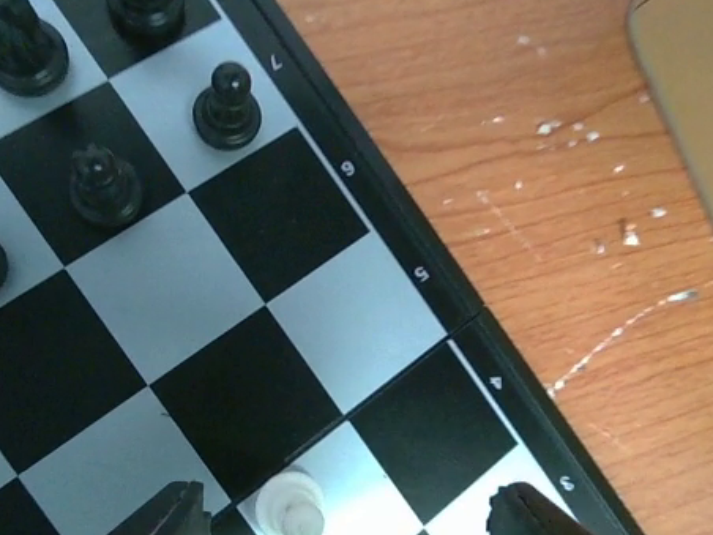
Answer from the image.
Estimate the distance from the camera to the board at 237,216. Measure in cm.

That's 14.4cm.

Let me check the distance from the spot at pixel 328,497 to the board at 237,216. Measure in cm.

The distance is about 6.8cm.

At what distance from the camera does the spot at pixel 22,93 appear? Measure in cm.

Roughly 13.4cm.

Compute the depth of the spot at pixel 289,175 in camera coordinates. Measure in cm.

14.9cm, roughly.

